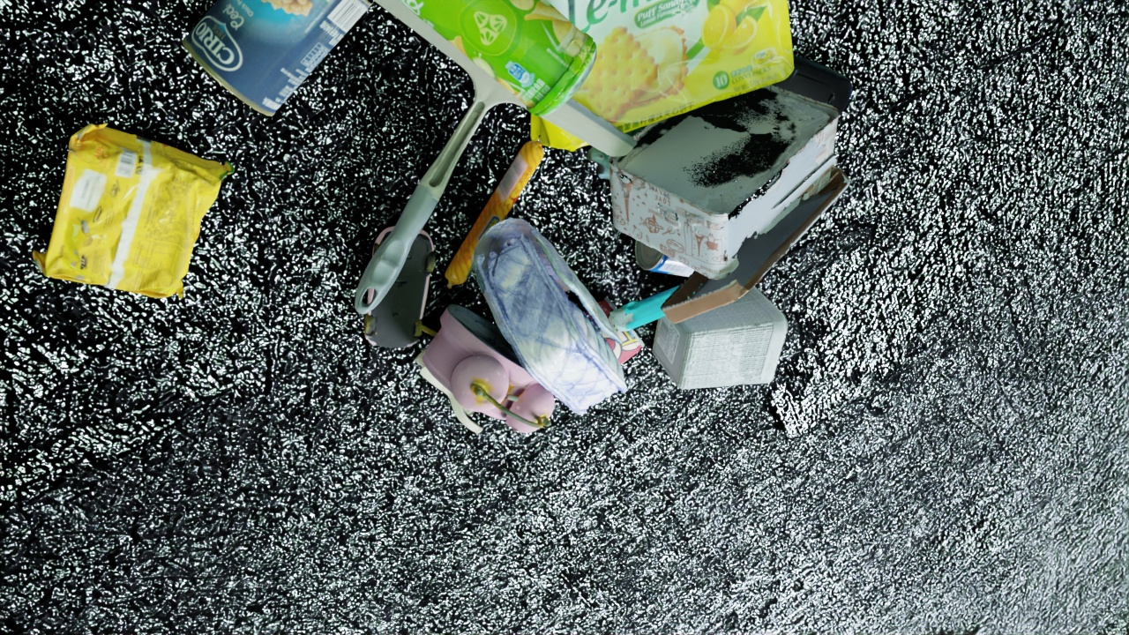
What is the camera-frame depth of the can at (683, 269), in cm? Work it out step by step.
Opposite edges: (635, 253), (734, 271)
Actual span parallel to the image plane ≈ 10.4 cm
Apparent span = √((734 - 635)² + (271 - 253)²) = 101 px
Focal length ≈ 810 px
Depth = focal length · actual span / apparent span = 810 · 10.4 / 101 = 83.4 cm
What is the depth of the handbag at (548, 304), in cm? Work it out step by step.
Opposite edges: (490, 227), (605, 399)
Actual span parallel to the image plane ≈ 18.4 cm
Apparent span = √((605 - 490)² + (399 - 227)²) = 207 px
Depth = focal length · actual span / apparent span = 810 · 18.4 / 207 = 72.0 cm
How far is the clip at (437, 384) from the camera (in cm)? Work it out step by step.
Opposite edges: (418, 355), (477, 434)
Actual span parallel to the image plane ≈ 9.9 cm
Apparent span = √((477 - 418)² + (434 - 355)²) = 99 px
Depth = focal length · actual span / apparent span = 810 · 9.9 / 99 = 81.0 cm
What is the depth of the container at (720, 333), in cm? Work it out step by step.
Opposite edges: (653, 338), (784, 338)
Actual span parallel to the image plane ≈ 14.5 cm
Apparent span = 784 - 653 = 131 px
Depth = focal length · actual span / apparent span = 810 · 14.5 / 131 = 89.7 cm
